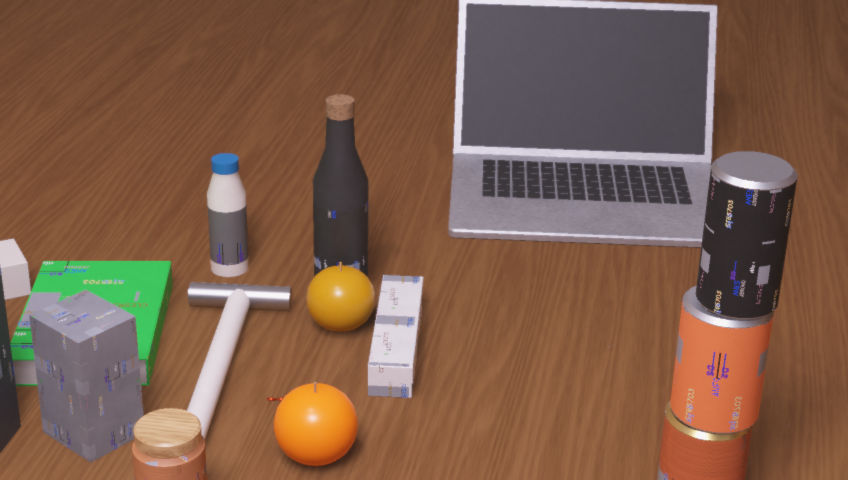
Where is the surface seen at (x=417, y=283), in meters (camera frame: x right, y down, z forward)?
(-0.007, 0.047, 1.587)

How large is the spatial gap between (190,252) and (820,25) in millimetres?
1282

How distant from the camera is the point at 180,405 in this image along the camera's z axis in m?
1.433

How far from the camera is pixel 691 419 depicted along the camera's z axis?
121.6 centimetres

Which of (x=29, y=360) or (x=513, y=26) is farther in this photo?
(x=513, y=26)

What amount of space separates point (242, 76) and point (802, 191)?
2.797 feet

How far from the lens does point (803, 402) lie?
1461 millimetres

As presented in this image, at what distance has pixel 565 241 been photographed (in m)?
1.755

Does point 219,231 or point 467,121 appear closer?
point 219,231

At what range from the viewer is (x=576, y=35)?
1.953m

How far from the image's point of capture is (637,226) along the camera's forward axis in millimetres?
1773

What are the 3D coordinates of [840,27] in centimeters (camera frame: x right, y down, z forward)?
(70.7, -36.1, 248.3)

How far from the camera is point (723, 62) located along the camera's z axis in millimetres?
2320

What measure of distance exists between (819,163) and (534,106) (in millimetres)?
396

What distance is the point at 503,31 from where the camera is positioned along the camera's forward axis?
77.02 inches

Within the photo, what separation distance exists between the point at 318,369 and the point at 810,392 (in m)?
0.499

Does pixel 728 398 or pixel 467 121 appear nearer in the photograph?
pixel 728 398

